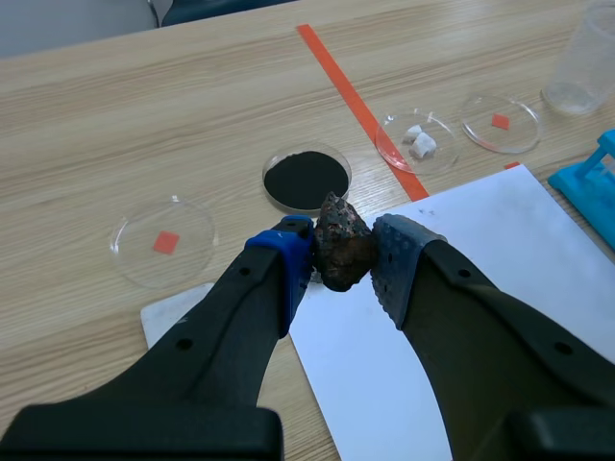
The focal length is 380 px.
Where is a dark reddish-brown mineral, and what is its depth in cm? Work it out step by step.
Position in the image: (347, 250)
Edges: (314, 259), (364, 222)
Apparent size = √((364 - 314)² + (259 - 222)²) = 62 px
Real size ≈ 2.5 cm
Distance = focal length × real size / apparent size = 380 × 2.5 / 62 = 15.3 cm
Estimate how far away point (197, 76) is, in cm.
46.5
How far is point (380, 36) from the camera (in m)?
0.518
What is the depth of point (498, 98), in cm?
45.9
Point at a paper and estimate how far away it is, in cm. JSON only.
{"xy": [501, 218], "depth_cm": 36.6}
